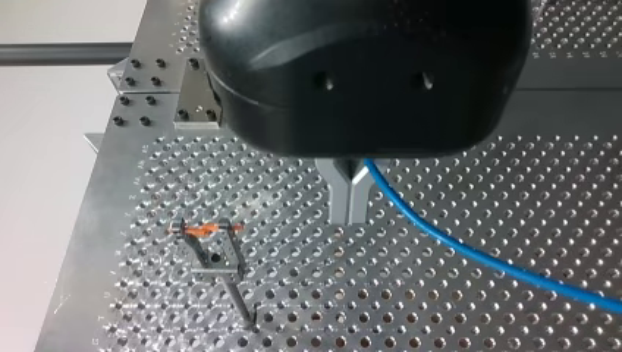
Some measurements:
The distance from the camera to the orange-marked clip at (204, 231) is 241 mm.
From the lens, the spot at (69, 62) is about 602 mm away.
Seen from the camera, of the spot at (239, 261) and the spot at (511, 336) the further one is the spot at (511, 336).
The spot at (123, 275) has a depth from the camera of 400 mm.
The distance between the camera and the spot at (94, 207) comes out to 438 mm.
A straight line from the orange-marked clip at (204, 231) to the spot at (94, 207) would be 251 mm long.
From where the picture was taken, the spot at (68, 260) is about 409 mm away.
